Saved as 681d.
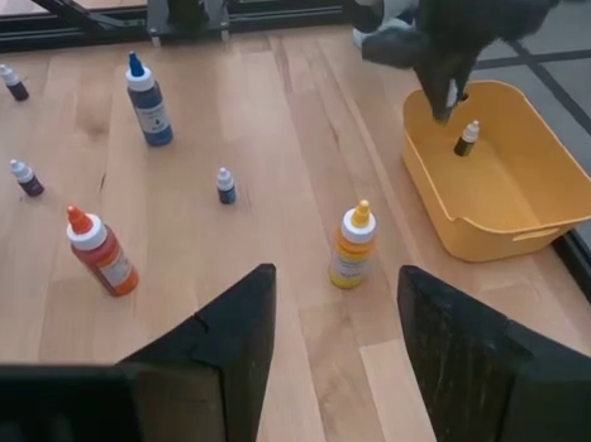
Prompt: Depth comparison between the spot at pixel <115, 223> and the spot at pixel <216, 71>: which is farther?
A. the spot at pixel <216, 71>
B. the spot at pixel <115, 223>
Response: A

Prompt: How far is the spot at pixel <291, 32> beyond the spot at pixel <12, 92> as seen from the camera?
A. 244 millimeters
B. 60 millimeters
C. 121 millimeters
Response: C

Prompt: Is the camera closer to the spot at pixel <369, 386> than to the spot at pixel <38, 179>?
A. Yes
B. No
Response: A

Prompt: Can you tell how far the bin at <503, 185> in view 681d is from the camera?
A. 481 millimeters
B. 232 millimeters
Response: A

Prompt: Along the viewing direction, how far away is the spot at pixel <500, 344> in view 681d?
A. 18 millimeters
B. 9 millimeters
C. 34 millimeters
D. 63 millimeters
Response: D

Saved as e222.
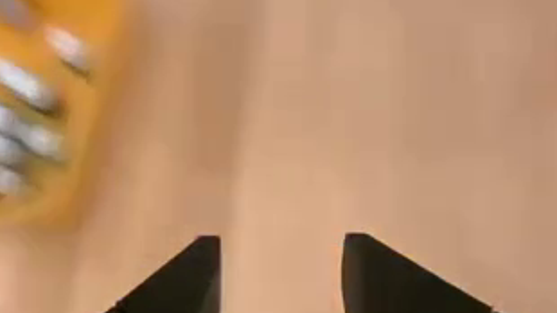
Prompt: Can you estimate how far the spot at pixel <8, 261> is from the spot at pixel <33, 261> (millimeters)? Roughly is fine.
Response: 18 millimeters

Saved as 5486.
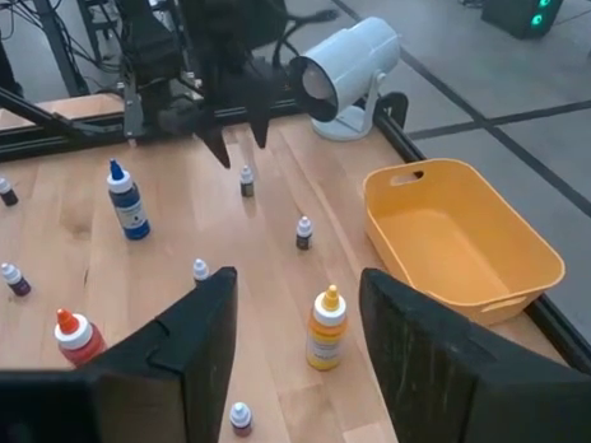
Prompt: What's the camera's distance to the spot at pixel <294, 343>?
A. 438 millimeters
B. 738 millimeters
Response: A

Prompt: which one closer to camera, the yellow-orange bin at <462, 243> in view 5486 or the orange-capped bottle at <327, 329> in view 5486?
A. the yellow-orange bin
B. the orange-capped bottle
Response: B

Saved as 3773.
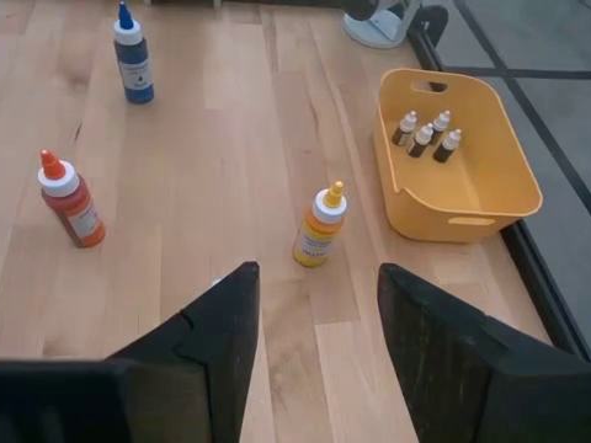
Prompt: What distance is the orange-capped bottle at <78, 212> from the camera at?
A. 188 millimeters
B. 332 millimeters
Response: B

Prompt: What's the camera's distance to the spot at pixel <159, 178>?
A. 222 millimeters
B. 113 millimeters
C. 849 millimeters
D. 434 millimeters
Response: D

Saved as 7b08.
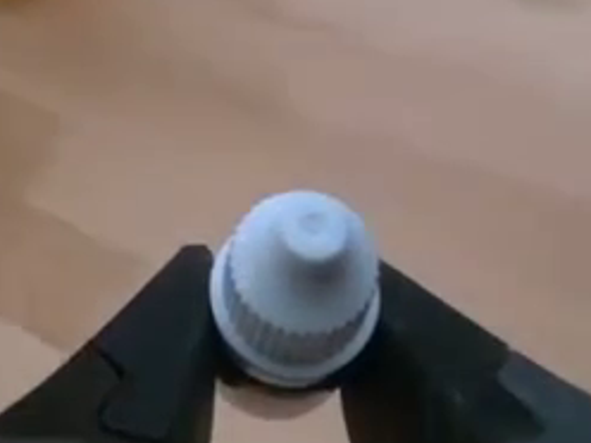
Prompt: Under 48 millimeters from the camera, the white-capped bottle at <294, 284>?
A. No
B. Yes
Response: A

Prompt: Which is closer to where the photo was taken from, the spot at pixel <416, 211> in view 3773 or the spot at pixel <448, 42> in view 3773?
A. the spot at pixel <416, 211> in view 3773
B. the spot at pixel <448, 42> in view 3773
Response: A

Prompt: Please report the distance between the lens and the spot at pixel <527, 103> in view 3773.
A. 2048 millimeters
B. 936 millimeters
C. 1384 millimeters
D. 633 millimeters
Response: A

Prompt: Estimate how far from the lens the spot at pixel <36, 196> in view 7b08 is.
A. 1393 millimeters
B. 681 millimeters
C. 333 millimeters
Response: C

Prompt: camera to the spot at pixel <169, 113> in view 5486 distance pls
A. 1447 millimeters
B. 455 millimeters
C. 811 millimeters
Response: B

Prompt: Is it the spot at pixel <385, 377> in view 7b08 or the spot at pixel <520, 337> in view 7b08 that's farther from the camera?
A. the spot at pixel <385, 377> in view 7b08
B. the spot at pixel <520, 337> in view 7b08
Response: B

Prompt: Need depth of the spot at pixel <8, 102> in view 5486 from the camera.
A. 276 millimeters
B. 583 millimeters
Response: B

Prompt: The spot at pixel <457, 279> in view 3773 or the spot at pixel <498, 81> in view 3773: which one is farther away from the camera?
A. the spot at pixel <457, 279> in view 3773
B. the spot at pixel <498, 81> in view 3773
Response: B

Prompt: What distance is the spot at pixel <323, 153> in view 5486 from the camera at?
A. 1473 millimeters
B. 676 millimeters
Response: B

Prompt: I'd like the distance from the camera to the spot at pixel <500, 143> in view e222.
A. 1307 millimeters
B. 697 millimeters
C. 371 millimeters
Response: C

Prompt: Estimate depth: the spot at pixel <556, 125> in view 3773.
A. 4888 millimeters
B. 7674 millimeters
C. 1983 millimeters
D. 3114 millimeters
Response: C

